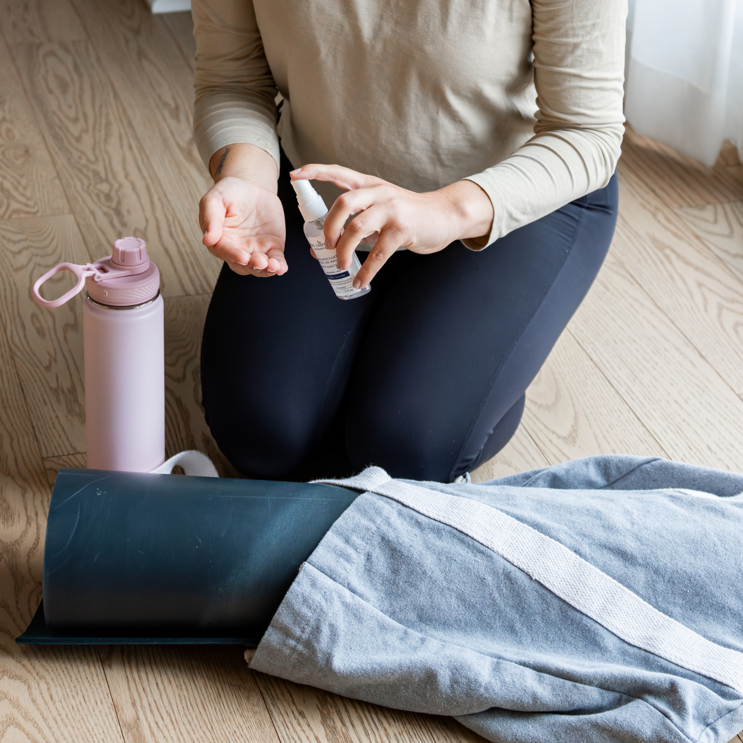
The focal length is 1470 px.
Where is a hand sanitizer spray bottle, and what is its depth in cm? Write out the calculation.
Pixel: (318, 242)
Opposite edges: (297, 181), (352, 298)
Apparent size = √((352 - 297)² + (298 - 181)²) = 129 px
Real size ≈ 12.1 cm
Distance from the camera = focal length × real size / apparent size = 1470 × 12.1 / 129 = 137.9 cm
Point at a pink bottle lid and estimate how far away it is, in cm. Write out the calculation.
Pixel: (110, 277)
Opposite edges: (32, 292), (156, 268)
Apparent size = √((156 - 32)² + (292 - 268)²) = 126 px
Real size ≈ 12.1 cm
Distance from the camera = focal length × real size / apparent size = 1470 × 12.1 / 126 = 141.2 cm
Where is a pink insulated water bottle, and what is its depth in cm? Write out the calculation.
Pixel: (122, 357)
Opposite edges: (115, 243), (131, 471)
Apparent size = √((131 - 115)² + (471 - 243)²) = 229 px
Real size ≈ 22.5 cm
Distance from the camera = focal length × real size / apparent size = 1470 × 22.5 / 229 = 144.4 cm
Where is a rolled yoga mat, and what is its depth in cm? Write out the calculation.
Pixel: (174, 555)
Opposite edges: (46, 579), (352, 502)
Apparent size = √((352 - 46)² + (579 - 502)²) = 316 px
Real size ≈ 28.6 cm
Distance from the camera = focal length × real size / apparent size = 1470 × 28.6 / 316 = 133.0 cm
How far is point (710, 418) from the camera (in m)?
1.715
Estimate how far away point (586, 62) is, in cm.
144.3
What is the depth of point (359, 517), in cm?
135.1
